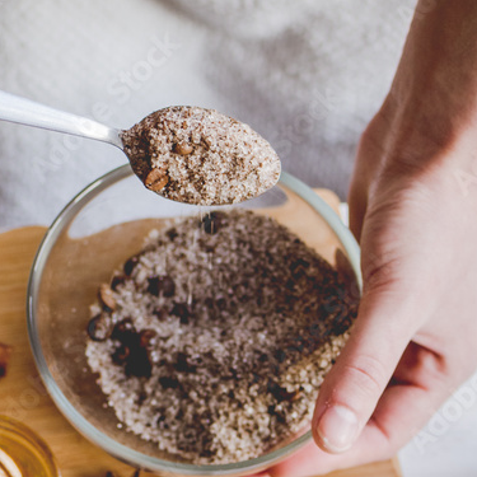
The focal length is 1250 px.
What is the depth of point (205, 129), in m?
0.54
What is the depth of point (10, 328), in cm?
63.0
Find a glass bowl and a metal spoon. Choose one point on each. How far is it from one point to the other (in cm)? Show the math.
Glass bowl: at (94, 263), depth ≈ 62.3 cm
Metal spoon: at (149, 146), depth ≈ 53.4 cm
Offset in the image plane ≈ 5.1 cm
Depth offset = 62.3 − 53.4 = 8.9 cm
Distance = √(offset in the image plane² + depth offset²) = √(5.1² + 8.9²) = 10.3 cm
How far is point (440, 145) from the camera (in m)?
0.57
